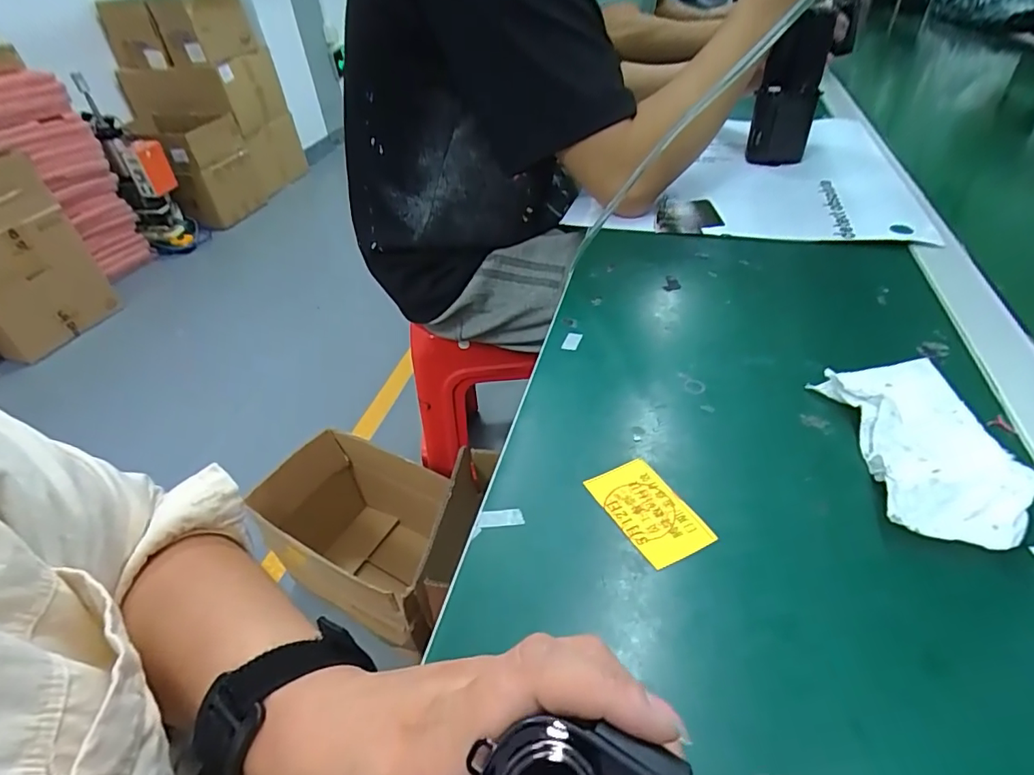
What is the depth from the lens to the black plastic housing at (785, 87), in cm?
61.9
